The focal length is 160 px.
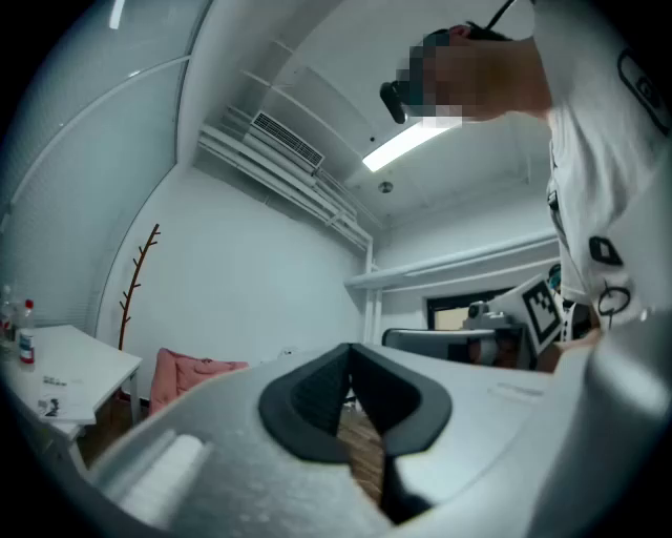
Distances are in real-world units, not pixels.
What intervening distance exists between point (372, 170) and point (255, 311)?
6.578ft

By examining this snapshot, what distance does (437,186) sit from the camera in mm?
2032

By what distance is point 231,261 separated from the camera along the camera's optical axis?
1534 mm

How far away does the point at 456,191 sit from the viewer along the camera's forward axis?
201.0cm

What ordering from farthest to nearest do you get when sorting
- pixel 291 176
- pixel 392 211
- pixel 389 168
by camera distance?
pixel 392 211, pixel 389 168, pixel 291 176

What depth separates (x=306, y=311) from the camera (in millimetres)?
2072

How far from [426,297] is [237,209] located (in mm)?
2821

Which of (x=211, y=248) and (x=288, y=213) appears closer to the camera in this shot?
(x=211, y=248)

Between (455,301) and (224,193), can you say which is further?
(455,301)

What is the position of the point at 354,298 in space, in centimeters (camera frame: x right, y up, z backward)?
(25.8, -55.2, -278.0)

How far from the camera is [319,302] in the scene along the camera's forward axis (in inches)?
88.86

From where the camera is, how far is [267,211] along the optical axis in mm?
1934

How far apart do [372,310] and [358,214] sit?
162.2 cm

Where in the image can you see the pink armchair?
(189,376)

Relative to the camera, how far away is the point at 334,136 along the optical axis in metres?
1.691

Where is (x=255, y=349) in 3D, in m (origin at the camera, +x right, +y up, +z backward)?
(-0.930, -0.900, -1.516)

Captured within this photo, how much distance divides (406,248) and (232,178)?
2.680 meters

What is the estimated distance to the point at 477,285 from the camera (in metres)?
1.667
